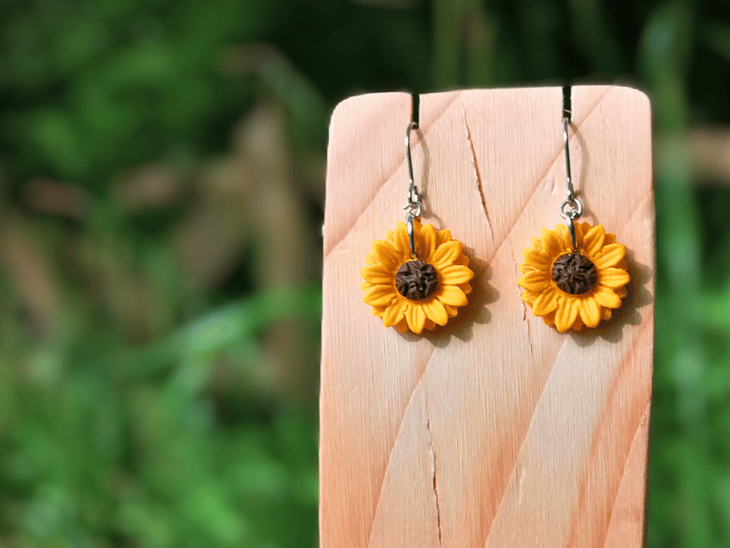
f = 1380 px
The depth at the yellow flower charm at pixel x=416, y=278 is 24.5 cm.
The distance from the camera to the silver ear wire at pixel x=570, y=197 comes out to 25.0 cm.
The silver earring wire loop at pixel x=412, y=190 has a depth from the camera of 25.2 cm.
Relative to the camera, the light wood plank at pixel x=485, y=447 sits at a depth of 24.9 cm.
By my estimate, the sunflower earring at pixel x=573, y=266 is 24.3 cm from the camera.
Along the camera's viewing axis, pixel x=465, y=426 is 24.9 cm out.
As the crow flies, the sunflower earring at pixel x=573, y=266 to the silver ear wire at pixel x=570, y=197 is 1.5 cm.
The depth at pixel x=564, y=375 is 24.8 cm.
